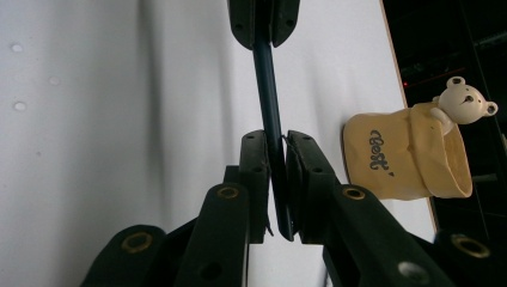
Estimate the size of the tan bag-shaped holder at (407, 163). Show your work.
True span: about 9.9 cm
Edges: (347, 166), (463, 147)
Span in pixels = sqrt((463 - 347)^2 + (166 - 147)^2) = 118 px
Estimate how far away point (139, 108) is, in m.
0.120
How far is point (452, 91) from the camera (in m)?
0.179
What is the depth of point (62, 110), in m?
0.099
